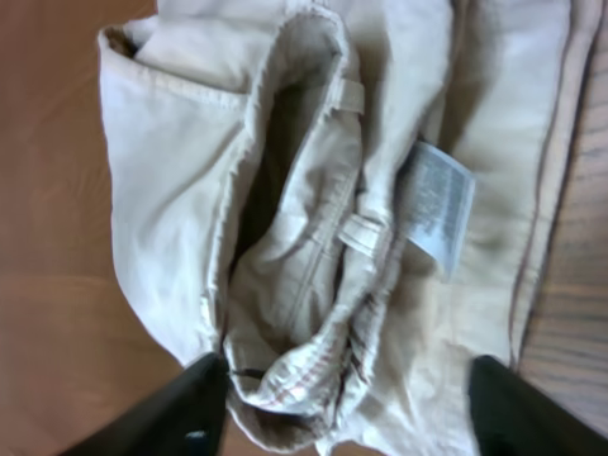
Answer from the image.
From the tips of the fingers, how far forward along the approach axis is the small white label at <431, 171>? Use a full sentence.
The fingertips would draw even with the small white label at <431, 171> after a forward move of 8.8 cm.
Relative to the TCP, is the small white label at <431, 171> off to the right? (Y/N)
Y
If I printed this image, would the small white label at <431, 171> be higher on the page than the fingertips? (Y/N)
Y.
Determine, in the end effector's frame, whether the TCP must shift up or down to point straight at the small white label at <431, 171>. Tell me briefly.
Go up.
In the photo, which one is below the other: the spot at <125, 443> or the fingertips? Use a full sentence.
In the photo, the spot at <125, 443> is below the fingertips.
